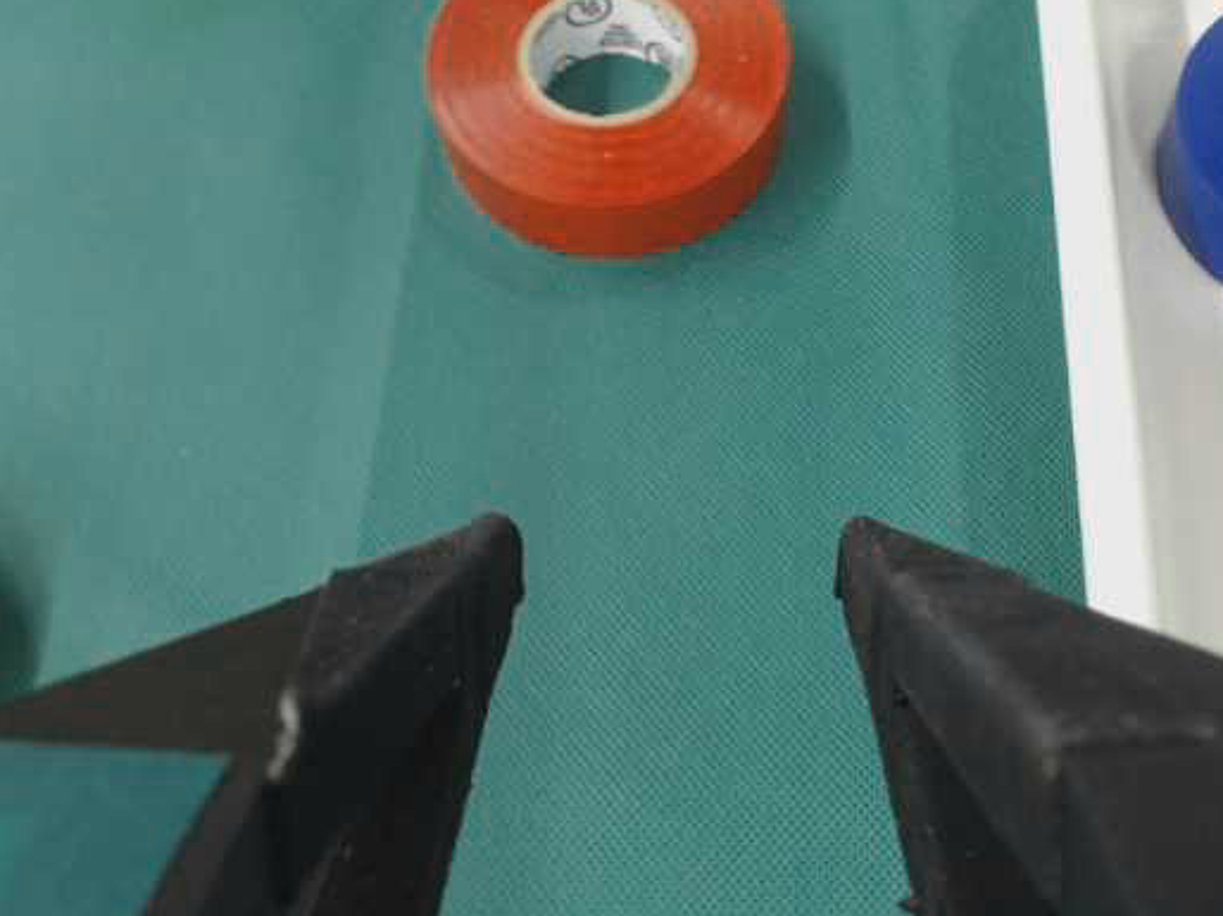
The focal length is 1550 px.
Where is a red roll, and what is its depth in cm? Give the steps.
Location: (641, 182)
Endpoints: (429, 86), (786, 86)
Span in the image = 786 - 429 = 357 px
Physical span ≈ 7.1 cm
Depth = focal length * physical span / span in the image = 1550 * 7.1 / 357 = 30.8 cm
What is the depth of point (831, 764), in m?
0.271
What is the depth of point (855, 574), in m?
0.154
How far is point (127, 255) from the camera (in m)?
0.319
